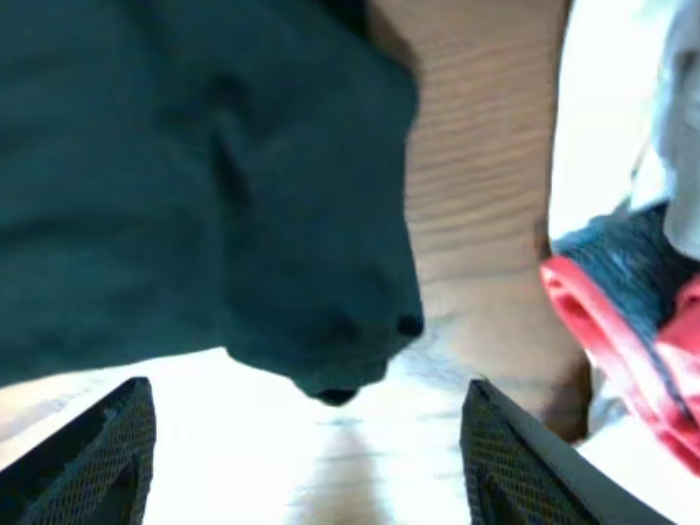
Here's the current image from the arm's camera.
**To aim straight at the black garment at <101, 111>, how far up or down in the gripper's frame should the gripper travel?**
Up: 2.5 centimetres

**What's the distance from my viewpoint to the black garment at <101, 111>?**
About 21.2 centimetres

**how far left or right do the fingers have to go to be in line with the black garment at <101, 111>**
Left: 8.4 centimetres

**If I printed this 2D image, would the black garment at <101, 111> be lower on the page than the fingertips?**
No

